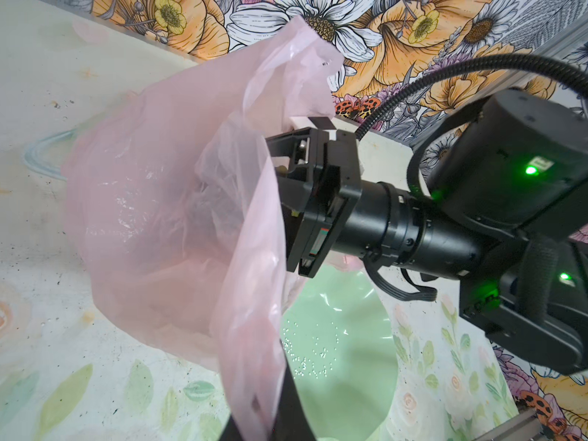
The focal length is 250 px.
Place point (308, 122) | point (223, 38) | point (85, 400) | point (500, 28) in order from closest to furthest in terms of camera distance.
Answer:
point (308, 122), point (85, 400), point (223, 38), point (500, 28)

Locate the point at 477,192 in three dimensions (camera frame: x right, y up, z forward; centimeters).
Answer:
(10.1, 1.5, 15.0)

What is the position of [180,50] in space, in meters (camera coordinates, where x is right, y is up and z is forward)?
(-0.249, 0.349, 0.508)

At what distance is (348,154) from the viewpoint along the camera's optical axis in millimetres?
162

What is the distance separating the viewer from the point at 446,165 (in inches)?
6.45

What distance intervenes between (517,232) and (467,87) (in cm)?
78.7

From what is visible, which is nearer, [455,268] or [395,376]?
[455,268]

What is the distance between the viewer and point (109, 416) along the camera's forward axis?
23.9cm

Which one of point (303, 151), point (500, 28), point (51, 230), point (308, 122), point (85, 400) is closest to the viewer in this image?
point (303, 151)

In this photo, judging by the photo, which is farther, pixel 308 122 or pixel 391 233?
pixel 308 122

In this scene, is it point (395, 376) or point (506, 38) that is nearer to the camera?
point (395, 376)

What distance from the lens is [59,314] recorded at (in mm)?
243

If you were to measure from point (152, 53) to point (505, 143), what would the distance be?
55.6 cm

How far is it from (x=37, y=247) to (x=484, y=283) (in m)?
0.42

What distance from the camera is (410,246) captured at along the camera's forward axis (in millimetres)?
185

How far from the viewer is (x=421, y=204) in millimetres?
187

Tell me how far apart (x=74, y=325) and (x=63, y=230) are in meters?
0.10

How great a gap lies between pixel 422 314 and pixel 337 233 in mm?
513

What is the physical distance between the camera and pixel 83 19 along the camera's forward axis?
0.39 m

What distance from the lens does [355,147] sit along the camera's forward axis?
167 mm

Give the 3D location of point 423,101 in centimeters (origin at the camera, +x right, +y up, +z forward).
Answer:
(38.2, 33.6, 77.8)

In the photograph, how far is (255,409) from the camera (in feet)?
0.21

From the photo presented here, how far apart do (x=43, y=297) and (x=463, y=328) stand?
2.590ft
